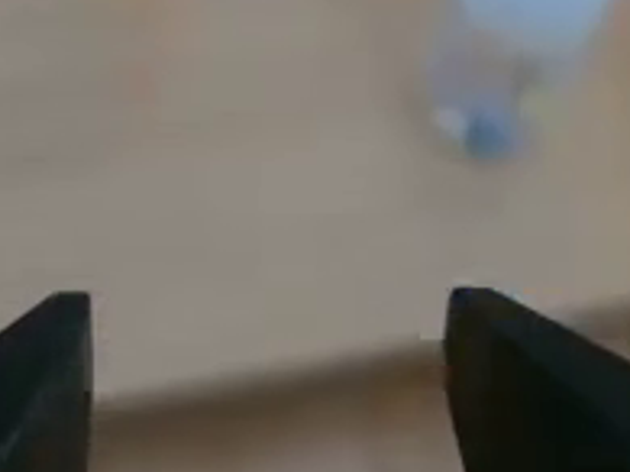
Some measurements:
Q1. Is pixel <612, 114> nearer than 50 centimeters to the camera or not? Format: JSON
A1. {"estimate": true}

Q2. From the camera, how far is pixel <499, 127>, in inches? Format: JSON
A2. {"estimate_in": 10.1}

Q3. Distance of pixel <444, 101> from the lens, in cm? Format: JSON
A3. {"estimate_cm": 26.1}

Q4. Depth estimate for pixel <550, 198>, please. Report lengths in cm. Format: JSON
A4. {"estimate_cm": 26.0}

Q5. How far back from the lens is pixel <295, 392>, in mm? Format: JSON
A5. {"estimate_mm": 277}

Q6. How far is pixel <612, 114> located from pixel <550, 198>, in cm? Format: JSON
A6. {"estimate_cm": 3.1}

